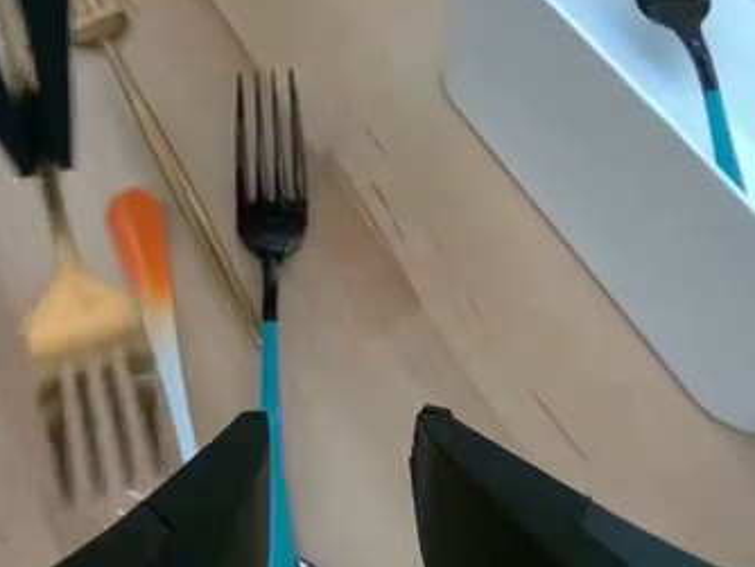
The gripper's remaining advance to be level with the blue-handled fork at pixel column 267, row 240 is 6 in.
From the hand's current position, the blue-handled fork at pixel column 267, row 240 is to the left.
